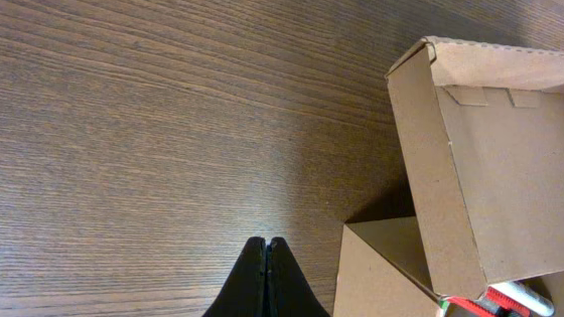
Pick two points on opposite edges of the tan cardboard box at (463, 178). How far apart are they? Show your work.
Real size ≈ 13.2 cm
Opposite edges: (463, 41), (463, 296)
Apparent size = 296 - 41 = 255 px
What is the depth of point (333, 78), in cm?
24.2
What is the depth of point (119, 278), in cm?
22.0
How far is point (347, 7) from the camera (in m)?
0.235
